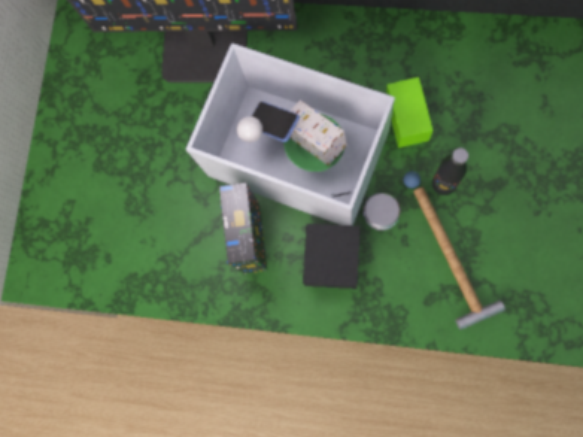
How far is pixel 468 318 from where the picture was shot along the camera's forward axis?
4.699ft

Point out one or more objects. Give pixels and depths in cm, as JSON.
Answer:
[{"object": "box", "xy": [243, 228], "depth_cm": 134.0}, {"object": "can", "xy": [382, 211], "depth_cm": 149.0}]

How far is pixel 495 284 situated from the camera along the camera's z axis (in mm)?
1467

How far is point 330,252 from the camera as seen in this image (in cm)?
142.9

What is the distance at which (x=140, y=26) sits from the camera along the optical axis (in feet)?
4.977

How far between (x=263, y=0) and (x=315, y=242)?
21.41 inches

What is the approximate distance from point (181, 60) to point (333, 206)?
0.611m

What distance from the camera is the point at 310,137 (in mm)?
1388

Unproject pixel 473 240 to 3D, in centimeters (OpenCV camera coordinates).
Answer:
(43.1, 5.3, 149.2)

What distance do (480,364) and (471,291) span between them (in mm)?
870

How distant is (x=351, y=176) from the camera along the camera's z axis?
5.073ft

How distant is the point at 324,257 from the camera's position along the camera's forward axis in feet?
4.687

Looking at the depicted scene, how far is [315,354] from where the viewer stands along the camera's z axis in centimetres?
226.3

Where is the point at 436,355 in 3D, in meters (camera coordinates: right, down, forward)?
(0.512, 0.486, 2.223)

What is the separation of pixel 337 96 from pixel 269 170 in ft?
0.849
